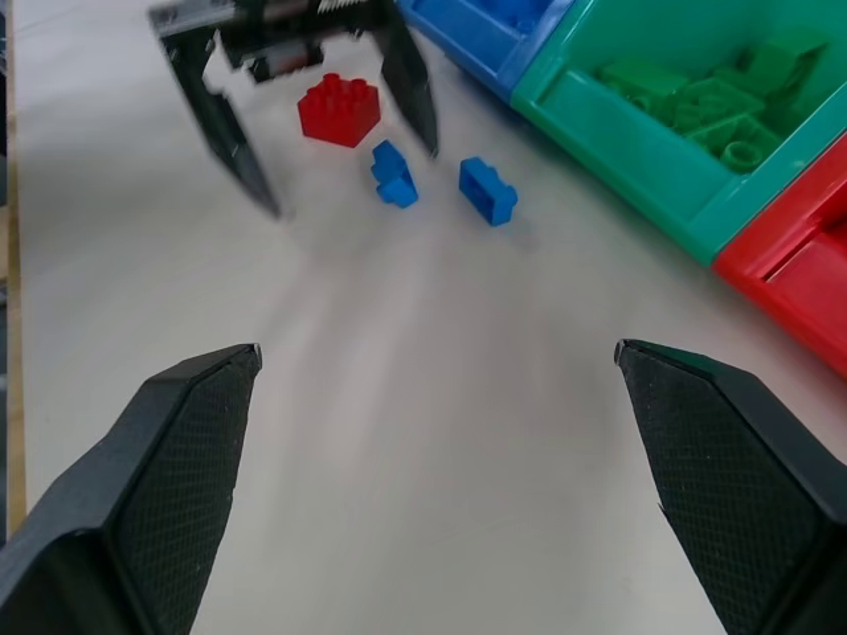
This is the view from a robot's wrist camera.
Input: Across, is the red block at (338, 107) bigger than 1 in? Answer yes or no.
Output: Yes
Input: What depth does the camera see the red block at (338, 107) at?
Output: Maybe 254 mm.
